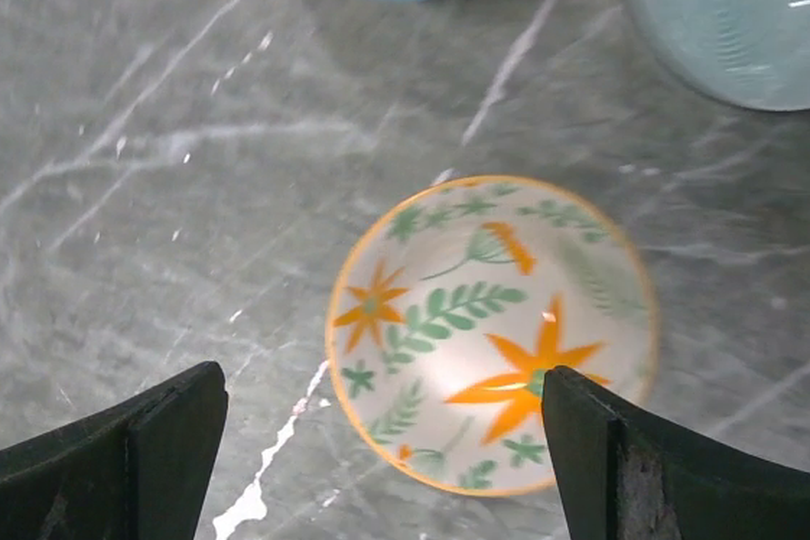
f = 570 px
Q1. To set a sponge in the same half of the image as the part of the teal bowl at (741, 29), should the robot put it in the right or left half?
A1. right

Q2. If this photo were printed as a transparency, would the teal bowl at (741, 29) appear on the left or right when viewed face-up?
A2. right

